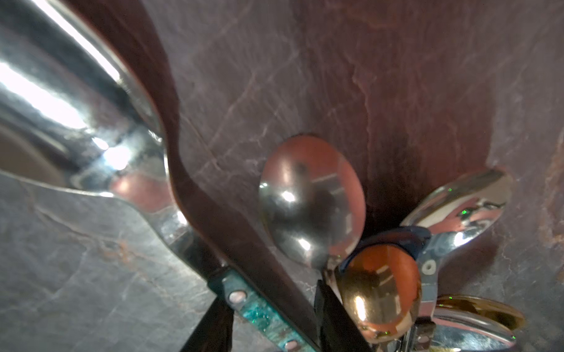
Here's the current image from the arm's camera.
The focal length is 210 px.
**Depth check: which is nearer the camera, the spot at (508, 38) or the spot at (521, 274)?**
spot at (508, 38)

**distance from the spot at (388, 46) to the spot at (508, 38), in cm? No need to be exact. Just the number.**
5

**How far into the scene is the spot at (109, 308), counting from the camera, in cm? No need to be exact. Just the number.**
8

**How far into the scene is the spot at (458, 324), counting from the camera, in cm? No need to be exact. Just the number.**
12

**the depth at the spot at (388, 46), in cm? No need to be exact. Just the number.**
7

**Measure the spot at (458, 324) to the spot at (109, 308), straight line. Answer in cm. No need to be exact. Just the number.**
17

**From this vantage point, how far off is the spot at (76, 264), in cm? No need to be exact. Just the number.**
7

